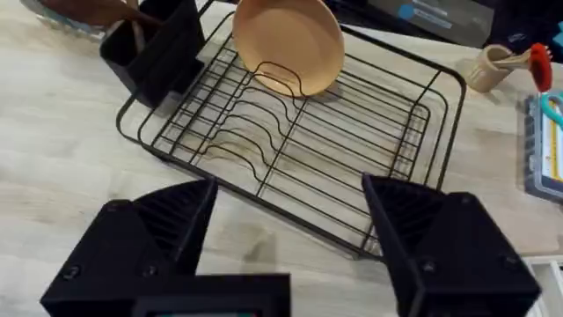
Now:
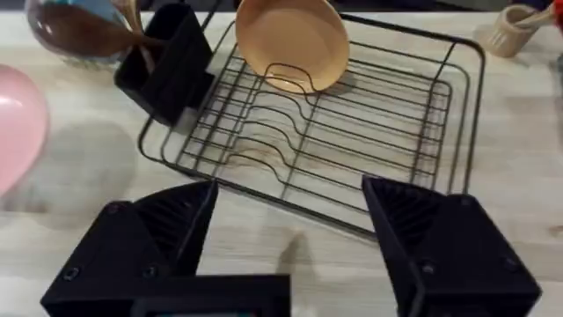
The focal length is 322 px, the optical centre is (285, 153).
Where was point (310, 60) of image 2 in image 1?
[302, 64]
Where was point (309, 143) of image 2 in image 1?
[290, 146]
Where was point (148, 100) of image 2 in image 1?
[133, 78]
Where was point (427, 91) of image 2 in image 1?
[408, 112]
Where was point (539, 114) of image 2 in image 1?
[503, 149]
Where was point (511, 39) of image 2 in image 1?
[488, 75]
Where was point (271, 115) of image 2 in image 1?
[256, 112]
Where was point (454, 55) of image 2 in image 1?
[437, 82]
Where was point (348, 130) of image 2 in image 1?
[329, 138]
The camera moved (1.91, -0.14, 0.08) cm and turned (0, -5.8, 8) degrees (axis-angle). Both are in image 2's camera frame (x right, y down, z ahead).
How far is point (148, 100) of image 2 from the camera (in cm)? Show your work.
Same point in image 1: (133, 78)
Lens distortion: small
Corrected for the turn = (133, 78) rotated by (0, 5.8, -8) degrees = (163, 100)
Shift in x = 163 - 148 = 15 px
Pixels from centre = 163 - 285 = -122 px
Depth = (focal length * move right - pixels from centre * move ahead) / shift = (322 * 1.91 - (-122) * 0.08) / 15 = (615.02 - (-9.76)) / 15 = 624.78 / 15 = 41.7 cm
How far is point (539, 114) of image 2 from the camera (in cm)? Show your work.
Same point in image 1: (503, 149)
Lens distortion: small
Corrected for the turn = (503, 149) rotated by (0, 5.8, -8) degrees = (551, 114)
Shift in x = 551 - 539 = 12 px
Pixels from centre = 551 - 285 = 266 px
Depth = (focal length * move right - pixels from centre * move ahead) / shift = (322 * 1.91 - 266 * 0.08) / 12 = (615.02 - 21.28) / 12 = 593.74 / 12 = 49.5 cm
